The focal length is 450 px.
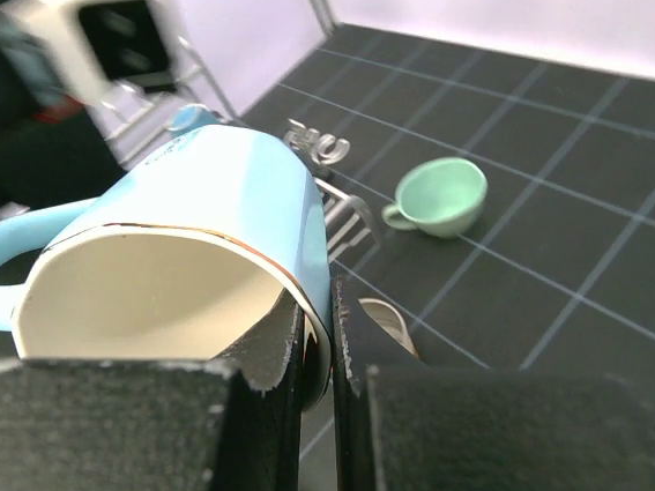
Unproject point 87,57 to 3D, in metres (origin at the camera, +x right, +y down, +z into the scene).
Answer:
(-0.115, -0.090, 0.211)

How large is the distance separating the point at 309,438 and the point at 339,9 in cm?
79.4

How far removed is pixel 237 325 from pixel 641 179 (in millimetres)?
484

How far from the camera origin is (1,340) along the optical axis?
0.558ft

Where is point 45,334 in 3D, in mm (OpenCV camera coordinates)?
(-77, 24, 123)

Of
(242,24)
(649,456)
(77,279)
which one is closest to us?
(649,456)

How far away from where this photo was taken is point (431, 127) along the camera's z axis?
63.5 cm

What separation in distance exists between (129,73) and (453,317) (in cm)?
36.9

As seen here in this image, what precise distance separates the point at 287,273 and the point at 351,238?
46.9 cm

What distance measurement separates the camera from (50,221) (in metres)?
0.162

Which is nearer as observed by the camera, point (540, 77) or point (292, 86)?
point (540, 77)

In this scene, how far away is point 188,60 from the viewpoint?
0.787 metres

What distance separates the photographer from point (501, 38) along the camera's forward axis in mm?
663

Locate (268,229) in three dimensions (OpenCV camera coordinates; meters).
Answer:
(-0.015, -0.004, 0.115)

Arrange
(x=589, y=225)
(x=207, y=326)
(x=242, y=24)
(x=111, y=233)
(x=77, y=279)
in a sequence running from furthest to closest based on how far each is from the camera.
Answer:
(x=242, y=24), (x=589, y=225), (x=207, y=326), (x=77, y=279), (x=111, y=233)

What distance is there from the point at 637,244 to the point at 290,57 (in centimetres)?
72.6

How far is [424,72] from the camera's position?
712 mm

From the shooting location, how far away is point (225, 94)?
862 millimetres

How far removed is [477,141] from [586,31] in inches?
7.59

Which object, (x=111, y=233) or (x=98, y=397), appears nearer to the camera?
(x=98, y=397)

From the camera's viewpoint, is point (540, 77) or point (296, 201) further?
point (540, 77)

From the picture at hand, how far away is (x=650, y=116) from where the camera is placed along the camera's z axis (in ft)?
1.667

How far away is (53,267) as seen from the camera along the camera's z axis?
11.5 cm
